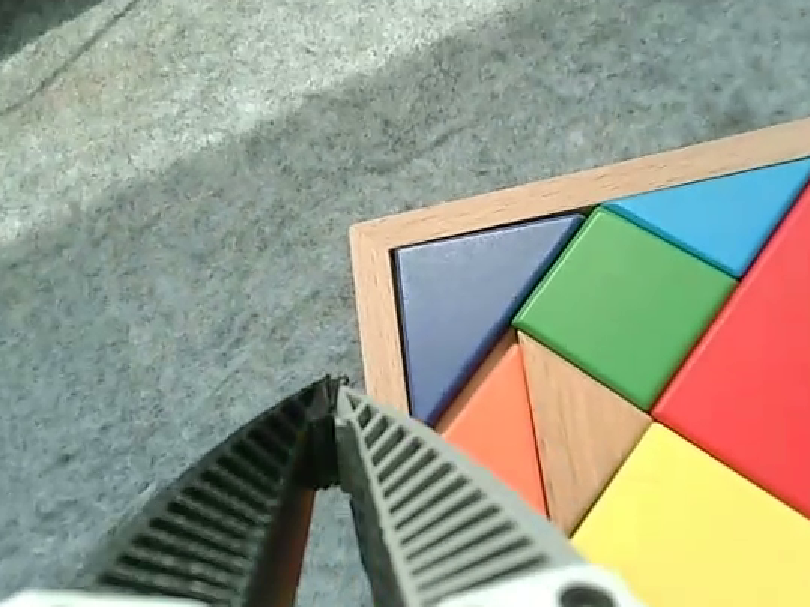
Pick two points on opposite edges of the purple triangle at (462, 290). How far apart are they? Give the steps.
Real size ≈ 3.4 cm
Endpoints: (400, 248), (509, 322)
Size in pixels = √((509 - 400)² + (322 - 248)²) = 132 px
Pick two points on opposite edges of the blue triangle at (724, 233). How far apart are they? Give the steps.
Real size ≈ 2.4 cm
Endpoints: (713, 179), (734, 277)
Size in pixels = √((734 - 713)² + (277 - 179)²) = 100 px
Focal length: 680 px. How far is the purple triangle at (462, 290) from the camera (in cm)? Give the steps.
Distance = focal length · real size / size in pixels = 680 · 3.4 / 132 = 17.5 cm
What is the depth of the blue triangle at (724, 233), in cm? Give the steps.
Distance = focal length · real size / size in pixels = 680 · 2.4 / 100 = 16.3 cm
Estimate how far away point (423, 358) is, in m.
0.17
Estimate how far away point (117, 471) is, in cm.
18.9
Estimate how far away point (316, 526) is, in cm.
16.8
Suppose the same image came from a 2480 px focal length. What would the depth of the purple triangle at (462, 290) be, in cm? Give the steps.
Distance = focal length · real size / size in pixels = 2480 · 3.4 / 132 = 63.9 cm
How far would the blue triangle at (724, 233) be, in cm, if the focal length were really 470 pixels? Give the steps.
Distance = focal length · real size / size in pixels = 470 · 2.4 / 100 = 11.3 cm
